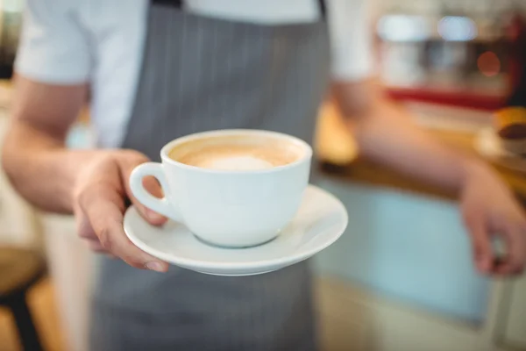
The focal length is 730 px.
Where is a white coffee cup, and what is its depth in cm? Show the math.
Position in the image: (226, 194)
Opposite edges: (131, 190), (302, 194)
Size in the image = √((302 - 131)² + (194 - 190)²) = 171 px
True size ≈ 11.5 cm
Depth = focal length × true size / size in the image = 730 × 11.5 / 171 = 49.1 cm
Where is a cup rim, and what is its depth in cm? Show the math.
Position in the image: (236, 132)
Opposite edges: (160, 150), (311, 150)
Size in the image = 311 - 160 = 151 px
True size ≈ 10.6 cm
Depth = focal length × true size / size in the image = 730 × 10.6 / 151 = 51.2 cm
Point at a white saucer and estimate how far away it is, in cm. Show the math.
Position in the image: (245, 261)
Opposite edges: (136, 245), (346, 225)
Size in the image = √((346 - 136)² + (245 - 225)²) = 211 px
True size ≈ 14.5 cm
Depth = focal length × true size / size in the image = 730 × 14.5 / 211 = 50.2 cm
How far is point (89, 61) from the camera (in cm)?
65.5
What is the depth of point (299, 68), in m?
0.722
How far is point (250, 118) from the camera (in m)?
0.686
